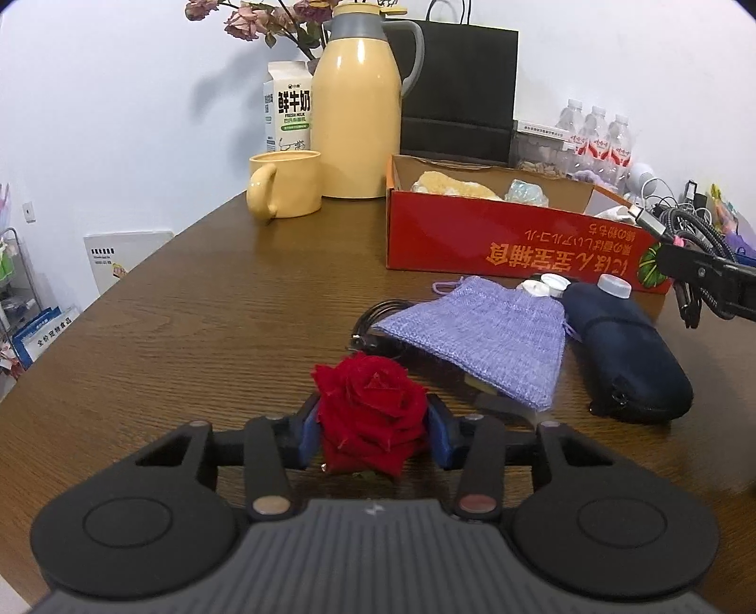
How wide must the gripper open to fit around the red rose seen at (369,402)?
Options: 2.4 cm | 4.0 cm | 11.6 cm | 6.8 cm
4.0 cm
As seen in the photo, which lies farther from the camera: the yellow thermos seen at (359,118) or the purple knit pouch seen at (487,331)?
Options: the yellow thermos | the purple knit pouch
the yellow thermos
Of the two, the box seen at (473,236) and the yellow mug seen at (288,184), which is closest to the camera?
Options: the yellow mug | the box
the box
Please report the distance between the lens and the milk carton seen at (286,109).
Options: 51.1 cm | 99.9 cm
51.1 cm
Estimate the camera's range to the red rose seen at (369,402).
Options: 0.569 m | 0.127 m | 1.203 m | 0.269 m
0.127 m
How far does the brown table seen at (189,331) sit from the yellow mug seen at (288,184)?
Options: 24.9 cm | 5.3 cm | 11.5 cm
24.9 cm
